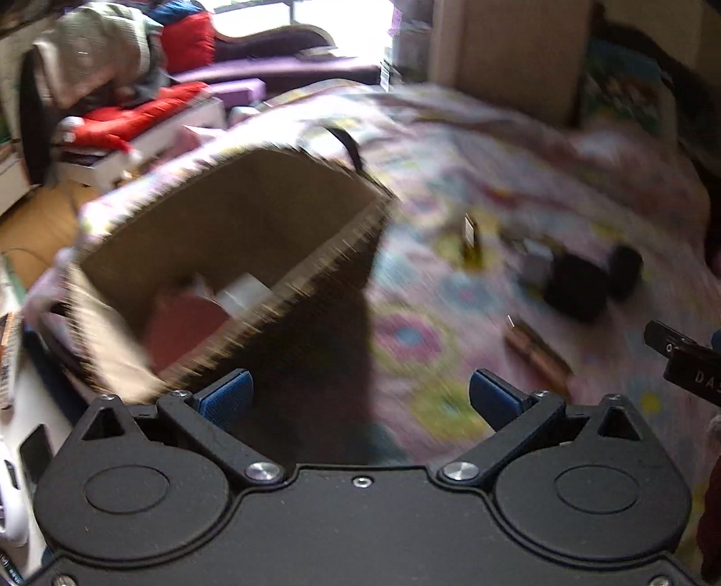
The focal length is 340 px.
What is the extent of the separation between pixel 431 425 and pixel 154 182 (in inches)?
21.53

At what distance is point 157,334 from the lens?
22.1 centimetres

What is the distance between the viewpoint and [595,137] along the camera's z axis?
1.781ft

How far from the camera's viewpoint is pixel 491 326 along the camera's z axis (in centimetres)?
27.7

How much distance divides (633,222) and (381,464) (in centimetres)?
53.6

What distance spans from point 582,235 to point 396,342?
288 mm

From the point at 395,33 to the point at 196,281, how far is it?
1.238m

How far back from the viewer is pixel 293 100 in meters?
0.748

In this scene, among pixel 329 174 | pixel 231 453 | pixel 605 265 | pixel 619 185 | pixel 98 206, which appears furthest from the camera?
pixel 619 185

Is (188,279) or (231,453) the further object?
(188,279)

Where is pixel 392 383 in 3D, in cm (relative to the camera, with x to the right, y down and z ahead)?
(2.1, 6.5, 24.4)

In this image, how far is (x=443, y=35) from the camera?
0.681 m

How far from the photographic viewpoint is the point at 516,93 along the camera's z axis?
2.345 ft

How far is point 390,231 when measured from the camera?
355 millimetres

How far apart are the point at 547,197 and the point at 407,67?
38.35 inches

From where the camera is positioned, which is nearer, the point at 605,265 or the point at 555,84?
the point at 605,265

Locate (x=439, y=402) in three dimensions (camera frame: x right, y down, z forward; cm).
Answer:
(5.5, 7.9, 23.4)

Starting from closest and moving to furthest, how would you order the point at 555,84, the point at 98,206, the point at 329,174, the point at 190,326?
the point at 190,326 < the point at 329,174 < the point at 98,206 < the point at 555,84

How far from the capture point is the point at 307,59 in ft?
3.969

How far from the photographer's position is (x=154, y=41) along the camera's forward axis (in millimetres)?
702

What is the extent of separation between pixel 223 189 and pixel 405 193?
0.714ft

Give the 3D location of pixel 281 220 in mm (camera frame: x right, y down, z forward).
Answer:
(-82, -74, 323)

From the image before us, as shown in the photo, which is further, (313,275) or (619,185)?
(619,185)
